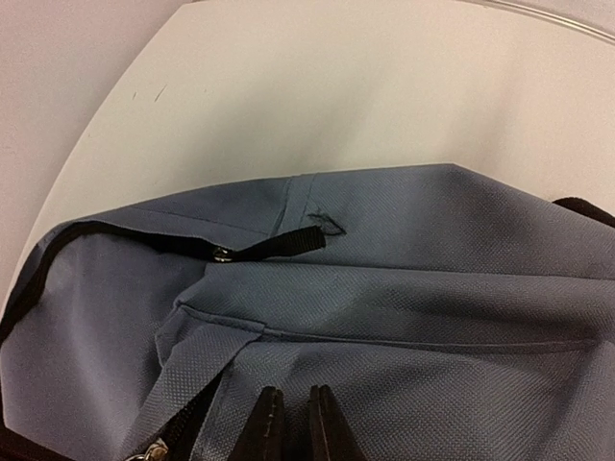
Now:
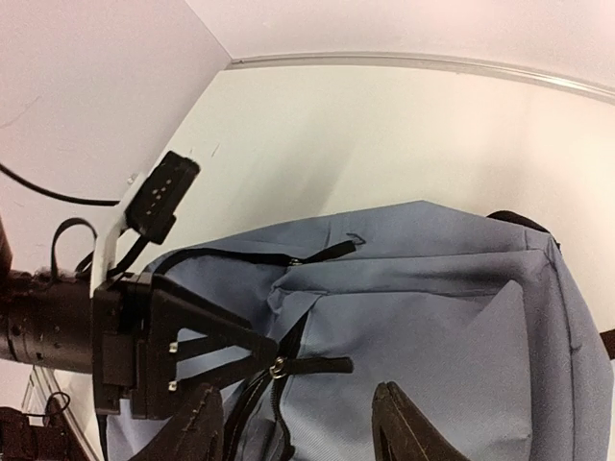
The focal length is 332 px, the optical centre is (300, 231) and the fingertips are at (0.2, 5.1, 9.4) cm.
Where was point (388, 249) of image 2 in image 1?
[385, 249]
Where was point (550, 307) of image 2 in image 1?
out of view
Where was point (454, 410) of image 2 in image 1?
out of view
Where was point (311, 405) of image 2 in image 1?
out of view
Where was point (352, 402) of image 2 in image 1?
out of view
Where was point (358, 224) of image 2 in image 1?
[335, 196]
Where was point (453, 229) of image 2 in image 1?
[502, 222]
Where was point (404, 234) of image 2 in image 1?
[415, 224]
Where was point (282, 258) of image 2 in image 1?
[199, 247]
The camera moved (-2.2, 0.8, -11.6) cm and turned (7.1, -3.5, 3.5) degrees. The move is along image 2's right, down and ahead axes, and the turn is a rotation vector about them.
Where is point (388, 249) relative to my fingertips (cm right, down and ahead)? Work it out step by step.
Same point in image 1: (385, 249)
Lens distortion: small
Without the rotation = (385, 249) rotated by (-7.1, 3.5, -3.5) degrees = (411, 285)
Parallax in y = 285 - 249 = 36 px
Pixels from centre = 285 - 231 = 54 px
Depth = (focal length * move down - pixels from centre * move ahead) / parallax = (332 * 0.8 - 54 * (-11.6)) / 36 = (265.6 - (-626.4)) / 36 = 892 / 36 = 24.8 cm
Right of the camera ≈ 6.8 cm
Down from the camera ≈ 1.4 cm
From the fingertips = (right, down, depth) - fingertips = (6.8, 1.4, 24.8) - (0.2, 5.1, 9.4) = (6.6, -3.7, 15.4) cm
Between the fingers? no
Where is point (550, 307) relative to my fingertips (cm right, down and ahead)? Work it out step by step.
Same point in image 1: out of view, so can't triangulate
Estimated depth ≈ 16.7 cm
Right of the camera ≈ 16.0 cm
Down from the camera ≈ 4.9 cm
From the fingertips = (right, down, depth) - fingertips = (16.0, 4.9, 16.7) - (0.2, 5.1, 9.4) = (15.8, -0.2, 7.3) cm
Between the fingers? no
